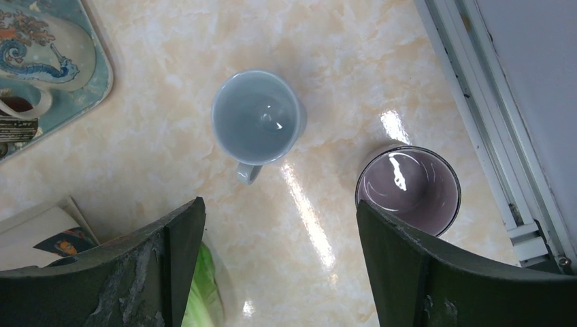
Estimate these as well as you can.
If the purple mug @ column 408, row 187 gets towed away from the middle of the image, which side goes last, left or right?
=> left
Of the upright light blue mug @ column 257, row 116 or the purple mug @ column 408, row 187, which would a left-moving sweep hit last?
=> the upright light blue mug
